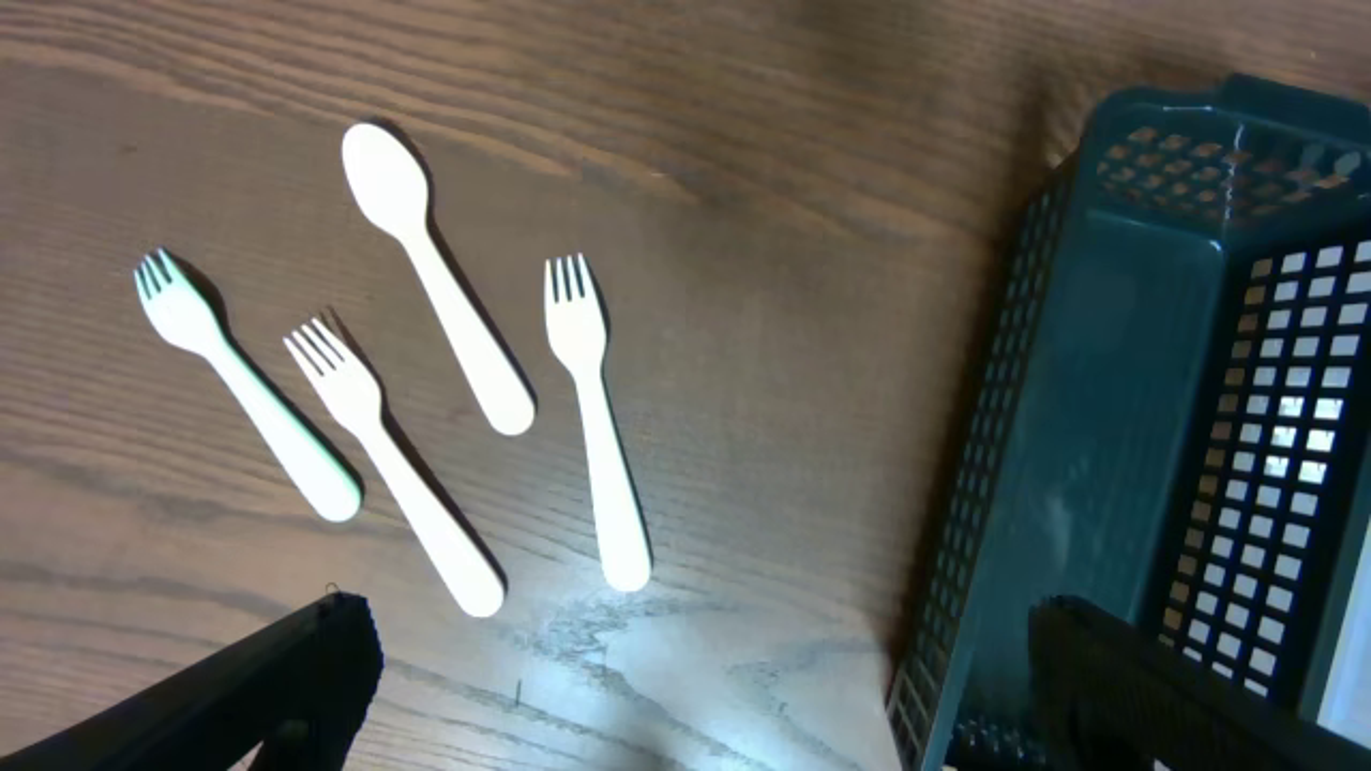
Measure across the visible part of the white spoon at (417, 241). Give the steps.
True span: about 16.1 cm
Opposite edges: (359, 125), (514, 433)
Span in the image = sqrt((514 - 359)^2 + (433 - 125)^2) = 345 px
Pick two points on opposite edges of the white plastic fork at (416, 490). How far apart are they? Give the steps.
True span: about 16.4 cm
Opposite edges: (306, 325), (496, 610)
Span in the image = sqrt((496 - 306)^2 + (610 - 325)^2) = 343 px
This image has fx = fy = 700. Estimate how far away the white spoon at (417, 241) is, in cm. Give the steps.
Depth = focal length * true span / span in the image = 700 * 16.1 / 345 = 32.7 cm
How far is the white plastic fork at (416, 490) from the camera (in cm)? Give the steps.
Depth = focal length * true span / span in the image = 700 * 16.4 / 343 = 33.5 cm
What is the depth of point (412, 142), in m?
0.332
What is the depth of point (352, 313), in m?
0.332
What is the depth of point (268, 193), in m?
0.333
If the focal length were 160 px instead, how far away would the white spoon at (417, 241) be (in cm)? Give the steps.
Depth = focal length * true span / span in the image = 160 * 16.1 / 345 = 7.5 cm
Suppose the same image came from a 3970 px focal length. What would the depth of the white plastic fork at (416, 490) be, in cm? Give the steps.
Depth = focal length * true span / span in the image = 3970 * 16.4 / 343 = 189.8 cm
